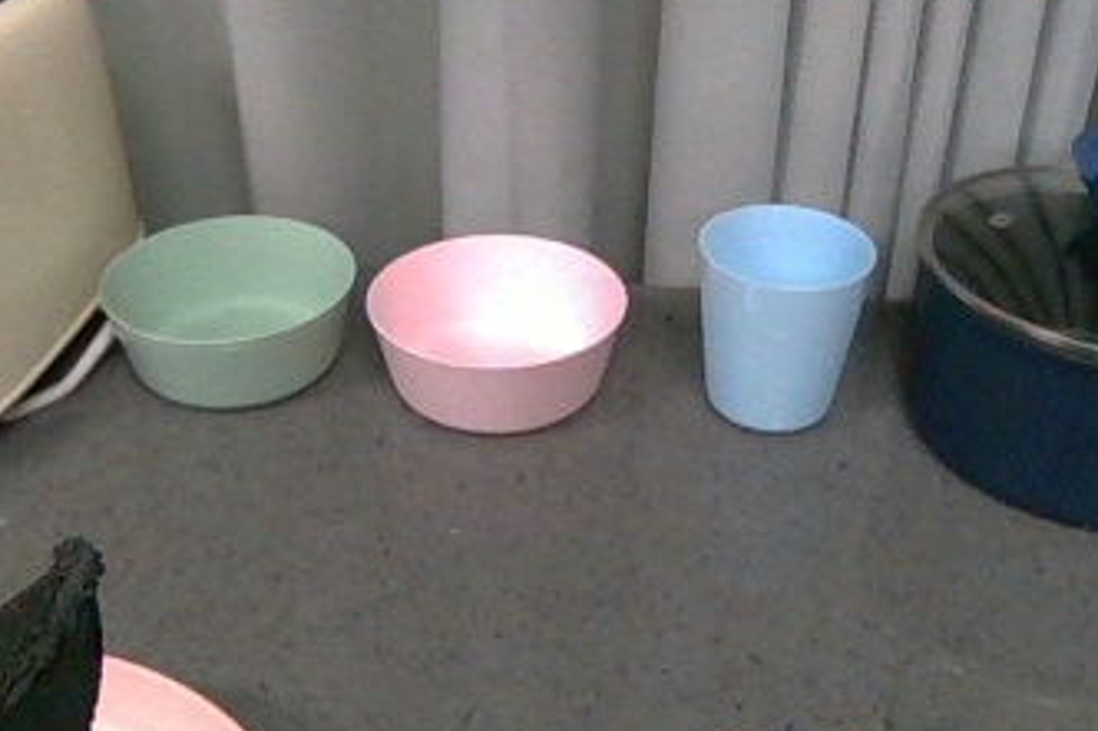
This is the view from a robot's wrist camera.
If I poke the green bowl near (x=223, y=309) on its left side, will it slide toward the centre of the photo?
yes
To push the blue cup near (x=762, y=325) off the nearer of the photo's left and right edges, which side of it do I poke, right or left?
left
Hit the blue cup sideways toward the farthest side edge of the frame. Which way is that, left or right?
left
